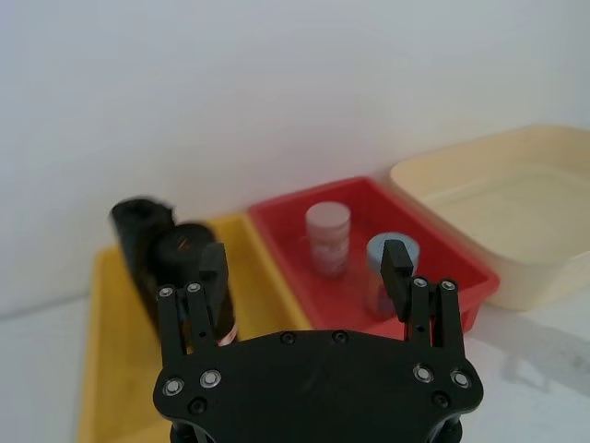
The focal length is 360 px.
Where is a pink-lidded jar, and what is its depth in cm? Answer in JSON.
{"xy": [326, 217], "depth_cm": 43.8}
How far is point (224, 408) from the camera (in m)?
0.105
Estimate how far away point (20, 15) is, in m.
0.296
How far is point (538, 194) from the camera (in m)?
0.624
